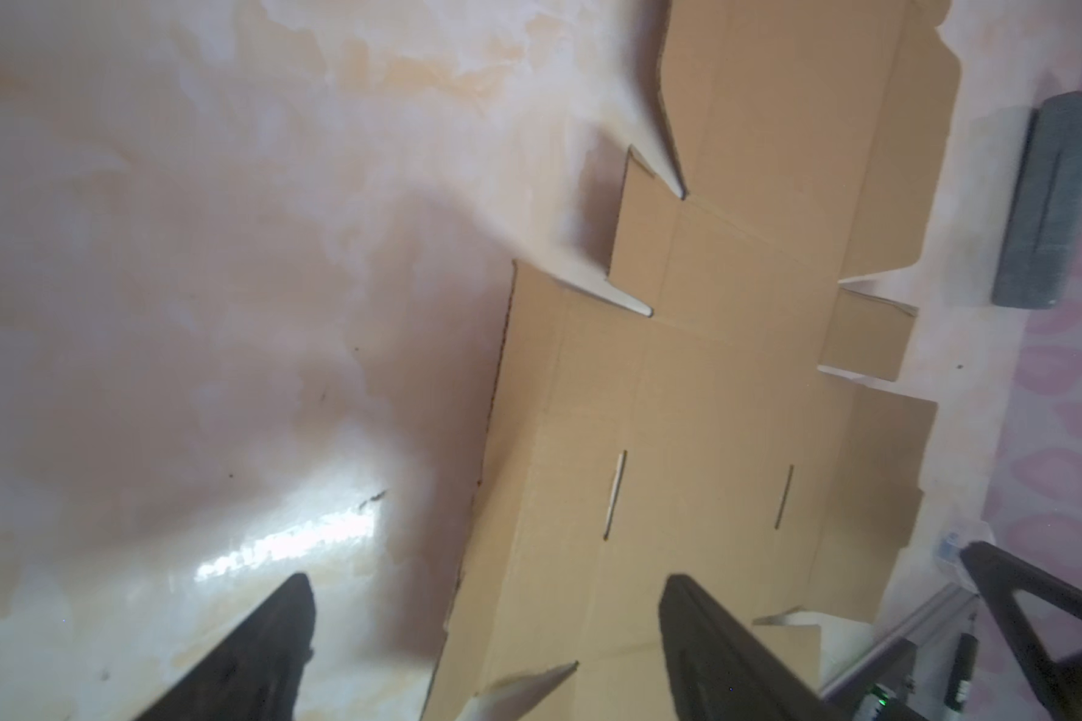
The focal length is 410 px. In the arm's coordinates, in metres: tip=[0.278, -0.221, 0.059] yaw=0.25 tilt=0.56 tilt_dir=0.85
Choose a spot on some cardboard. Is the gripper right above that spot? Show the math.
Cardboard: pixel (763, 457)
Spot straight below the gripper: (411, 500)
Offset right in the image ≈ 0.209 m
Offset up in the image ≈ -0.022 m, ignoring height (the point only appears above the landing spot because of the viewpoint)
Image right, in the arm's axes = (cos(yaw), sin(yaw)) = (cos(0.25), sin(0.25)) = (0.969, 0.247)
Image up, in the arm's axes = (-sin(yaw), cos(yaw)) = (-0.247, 0.969)
Move = offset right * image right + offset up * image up = 0.209 * (0.969, 0.247) + (-0.022) * (-0.247, 0.969) = (0.208, 0.030) m
New position = tip + move = (0.278, -0.221) + (0.208, 0.030) = (0.486, -0.191) m
Distance to move = sqrt(0.208^2 + 0.030^2) = 0.210 m
Lined up (within 0.02 m)? 0.210 >= 0.02, so no
